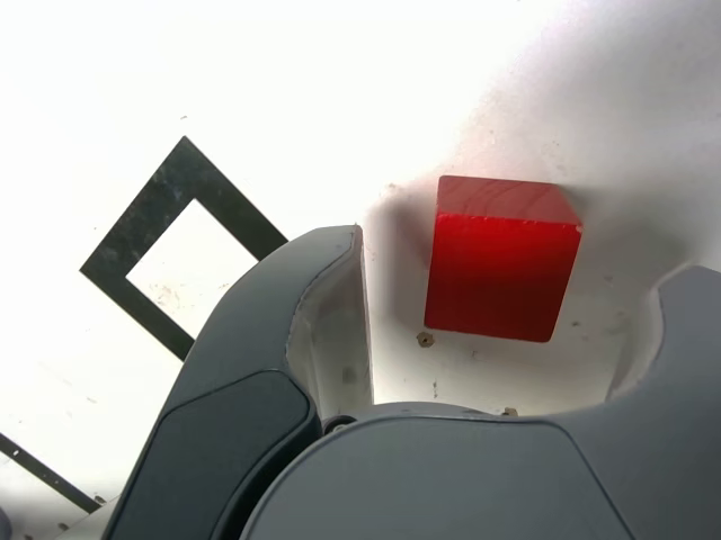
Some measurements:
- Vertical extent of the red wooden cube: 1.6 in.
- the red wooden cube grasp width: 1.5 in.
